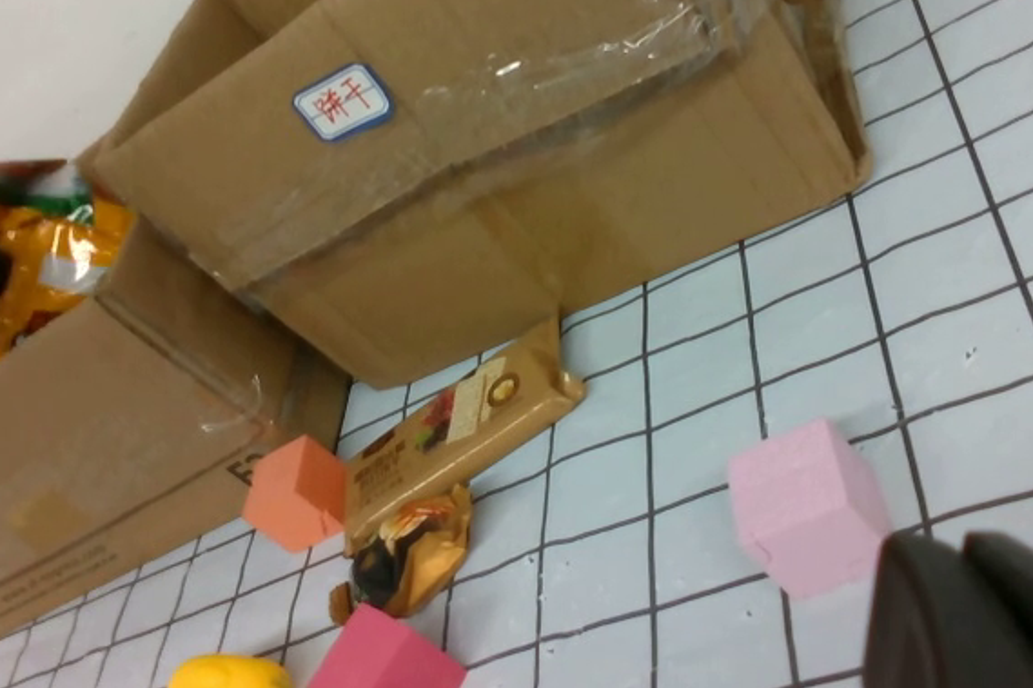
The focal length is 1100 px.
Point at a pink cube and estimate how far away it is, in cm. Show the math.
Position in the image: (808, 505)
Edge pixels: (783, 434), (834, 589)
Span in pixels = sqrt((834 - 783)^2 + (589 - 434)^2) = 163 px
Actual span: about 5.1 cm
Distance = focal length * actual span / span in pixels = 1100 * 5.1 / 163 = 34.4 cm
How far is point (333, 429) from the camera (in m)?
0.578
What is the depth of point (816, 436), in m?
0.342
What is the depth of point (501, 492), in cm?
47.0
